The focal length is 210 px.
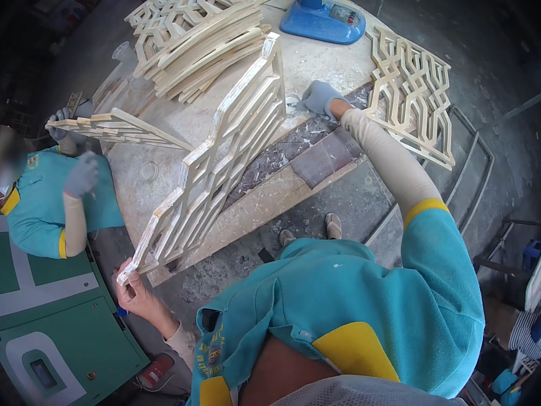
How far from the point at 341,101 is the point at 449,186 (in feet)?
4.81

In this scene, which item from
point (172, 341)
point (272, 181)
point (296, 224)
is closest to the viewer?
point (172, 341)

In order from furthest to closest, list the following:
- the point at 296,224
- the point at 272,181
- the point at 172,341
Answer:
the point at 296,224, the point at 272,181, the point at 172,341

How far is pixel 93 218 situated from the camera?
560mm

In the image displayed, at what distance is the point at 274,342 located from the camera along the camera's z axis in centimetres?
18.3

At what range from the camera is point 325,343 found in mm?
132

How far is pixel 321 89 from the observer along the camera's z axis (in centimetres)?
37.7

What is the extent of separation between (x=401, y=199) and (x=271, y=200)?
0.32 meters

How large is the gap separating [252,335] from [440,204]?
0.980 ft

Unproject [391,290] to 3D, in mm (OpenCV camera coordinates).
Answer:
(121, 87, 168)

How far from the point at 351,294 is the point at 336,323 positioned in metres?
0.04

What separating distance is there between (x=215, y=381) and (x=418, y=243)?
278 millimetres

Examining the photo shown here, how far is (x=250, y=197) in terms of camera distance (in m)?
0.56

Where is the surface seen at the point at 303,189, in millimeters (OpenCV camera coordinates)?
(84, -34, 523)

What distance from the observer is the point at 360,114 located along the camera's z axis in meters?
0.33

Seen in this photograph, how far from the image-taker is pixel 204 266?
1.49 metres

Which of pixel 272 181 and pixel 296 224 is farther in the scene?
pixel 296 224

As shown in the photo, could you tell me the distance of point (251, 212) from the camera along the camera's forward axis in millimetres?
550

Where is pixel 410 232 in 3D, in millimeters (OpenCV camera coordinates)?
(191, 39, 234)

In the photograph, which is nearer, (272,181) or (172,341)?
(172,341)

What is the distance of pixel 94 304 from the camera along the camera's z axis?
120.4 centimetres

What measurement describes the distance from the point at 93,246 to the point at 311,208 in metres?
2.46
